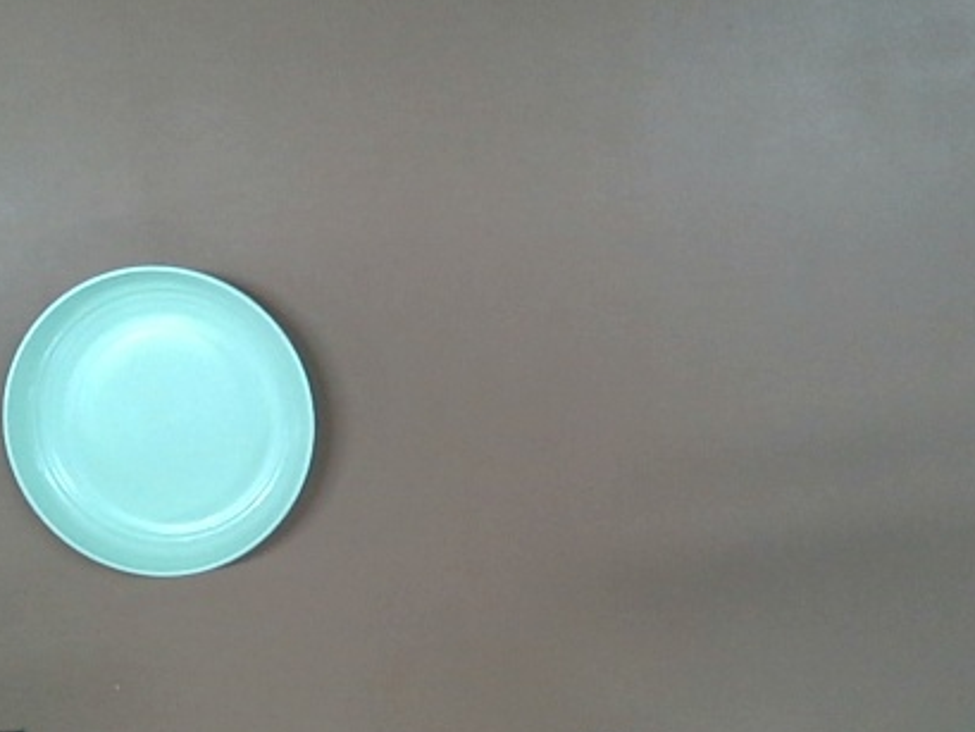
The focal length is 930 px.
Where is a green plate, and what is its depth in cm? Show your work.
Position in the image: (158, 406)
Edge pixels: (3, 422), (313, 422)
Span in the image = 313 − 3 = 310 px
Actual span ≈ 19.8 cm
Depth = focal length × actual span / span in the image = 930 × 19.8 / 310 = 59.4 cm
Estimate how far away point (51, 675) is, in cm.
63.8
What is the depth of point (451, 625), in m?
0.625
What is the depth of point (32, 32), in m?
0.575
